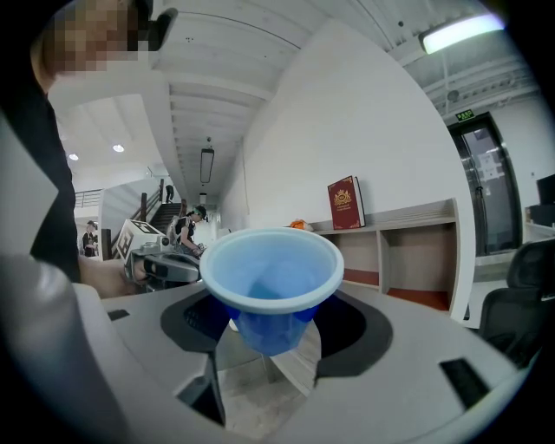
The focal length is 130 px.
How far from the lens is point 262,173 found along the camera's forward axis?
1.439 meters

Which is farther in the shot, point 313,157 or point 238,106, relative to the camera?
point 238,106

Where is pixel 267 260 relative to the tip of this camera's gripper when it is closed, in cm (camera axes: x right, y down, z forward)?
(0.0, -2.1, -1.1)

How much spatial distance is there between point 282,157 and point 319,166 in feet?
1.478

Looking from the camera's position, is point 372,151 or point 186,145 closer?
point 372,151

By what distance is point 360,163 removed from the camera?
20.99 inches

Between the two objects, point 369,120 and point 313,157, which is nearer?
point 369,120

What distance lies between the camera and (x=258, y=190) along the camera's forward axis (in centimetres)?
153.9

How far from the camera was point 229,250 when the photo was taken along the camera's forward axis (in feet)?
0.259

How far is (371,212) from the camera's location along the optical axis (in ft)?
1.670

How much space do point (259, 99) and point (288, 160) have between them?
1.143 meters

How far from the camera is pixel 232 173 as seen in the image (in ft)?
8.706

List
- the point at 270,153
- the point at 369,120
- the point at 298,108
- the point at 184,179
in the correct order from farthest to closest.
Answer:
1. the point at 184,179
2. the point at 270,153
3. the point at 298,108
4. the point at 369,120

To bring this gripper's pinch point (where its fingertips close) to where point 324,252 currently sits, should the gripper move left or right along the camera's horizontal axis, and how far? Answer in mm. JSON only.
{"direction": "right", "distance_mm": 37}

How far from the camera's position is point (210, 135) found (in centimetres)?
178.4

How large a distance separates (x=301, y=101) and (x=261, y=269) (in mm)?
1212

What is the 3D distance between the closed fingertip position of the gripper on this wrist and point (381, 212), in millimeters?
586

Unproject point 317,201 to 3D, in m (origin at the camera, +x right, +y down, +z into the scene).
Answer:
(0.257, -0.107, 0.787)

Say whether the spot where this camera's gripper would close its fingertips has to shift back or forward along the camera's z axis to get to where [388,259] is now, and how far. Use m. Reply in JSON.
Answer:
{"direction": "forward", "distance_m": 0.324}

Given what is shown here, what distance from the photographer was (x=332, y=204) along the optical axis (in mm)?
618

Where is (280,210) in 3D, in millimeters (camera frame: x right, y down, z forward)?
(36, -76, 1154)

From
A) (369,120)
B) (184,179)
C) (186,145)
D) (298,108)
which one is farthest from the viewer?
(184,179)

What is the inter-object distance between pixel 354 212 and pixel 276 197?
79.6 cm

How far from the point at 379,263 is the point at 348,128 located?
0.651m

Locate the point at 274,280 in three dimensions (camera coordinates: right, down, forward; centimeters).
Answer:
(-0.2, 4.9, 9.8)

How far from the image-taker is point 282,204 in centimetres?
112.7

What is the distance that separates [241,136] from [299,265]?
2.475 m
